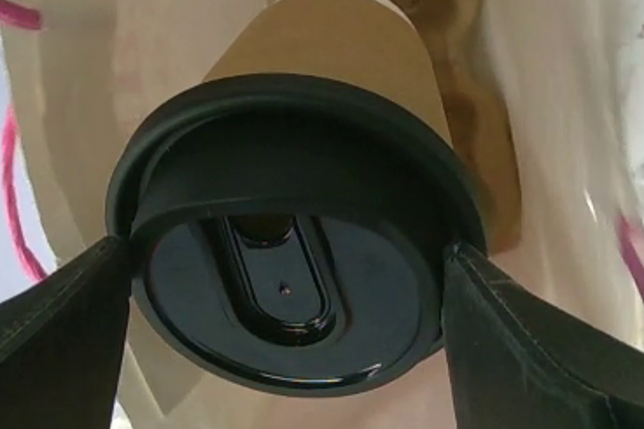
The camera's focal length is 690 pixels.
Which of these is closer to the viewer: the black lid @ (291,207) or the cream paper bag @ (135,32)?
Answer: black lid
the black lid @ (291,207) how wide
Measure in cm. Just the number.
Answer: 7.3
How far is the black lid @ (291,207) from the cream paper bag @ (135,32) (cm)? Just the number.
Answer: 12.8
